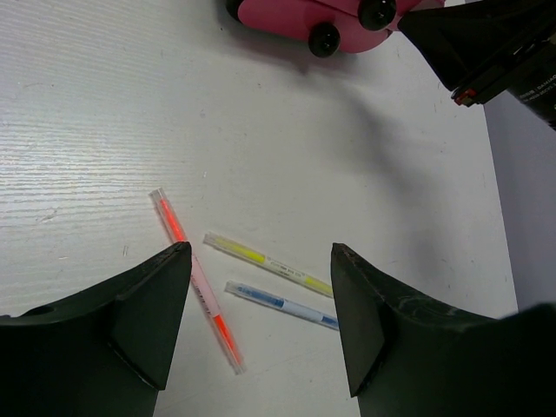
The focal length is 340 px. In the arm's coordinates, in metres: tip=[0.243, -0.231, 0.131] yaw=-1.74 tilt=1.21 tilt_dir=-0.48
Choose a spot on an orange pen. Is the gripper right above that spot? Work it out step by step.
Orange pen: pixel (200, 282)
Going straight down, the gripper lands at: (159, 262)
Error right in the image ≈ 0.031 m
Error up in the image ≈ -0.013 m
Image right, in the arm's axes = (cos(yaw), sin(yaw)) = (cos(-1.74), sin(-1.74)) = (-0.168, -0.986)
Image up, in the arm's axes = (-sin(yaw), cos(yaw)) = (0.986, -0.168)
Move = error right × image right + error up × image up = 0.031 × (-0.168, -0.986) + (-0.013) × (0.986, -0.168) = (-0.018, -0.028) m
Target = tip + move = (0.243, -0.231) + (-0.018, -0.028) = (0.225, -0.259) m
Length of the move = √((-0.018)² + (-0.028)²) = 0.033 m
Lined up (within 0.02 m)? 0.033 ≥ 0.02, so no
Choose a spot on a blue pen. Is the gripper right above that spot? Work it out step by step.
Blue pen: pixel (240, 290)
Going straight down, the gripper lands at: (159, 262)
Error right in the image ≈ 0.066 m
Error up in the image ≈ -0.019 m
Image right, in the arm's axes = (cos(yaw), sin(yaw)) = (cos(-1.74), sin(-1.74)) = (-0.168, -0.986)
Image up, in the arm's axes = (-sin(yaw), cos(yaw)) = (0.986, -0.168)
Move = error right × image right + error up × image up = 0.066 × (-0.168, -0.986) + (-0.019) × (0.986, -0.168) = (-0.030, -0.062) m
Target = tip + move = (0.243, -0.231) + (-0.030, -0.062) = (0.213, -0.293) m
Length of the move = √((-0.030)² + (-0.062)²) = 0.069 m
Lined up (within 0.02 m)? 0.069 ≥ 0.02, so no
